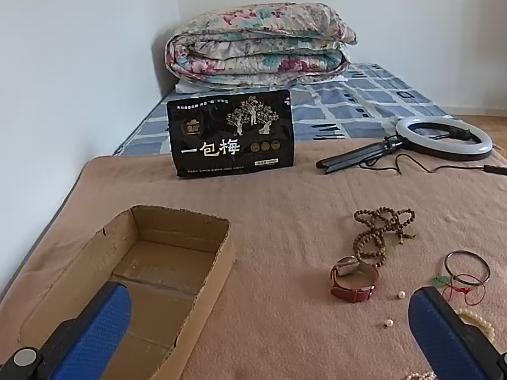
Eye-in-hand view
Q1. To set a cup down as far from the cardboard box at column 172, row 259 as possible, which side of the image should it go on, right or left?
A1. right

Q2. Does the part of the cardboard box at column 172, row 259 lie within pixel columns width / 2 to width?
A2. no

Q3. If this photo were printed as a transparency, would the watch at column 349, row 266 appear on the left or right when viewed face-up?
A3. right

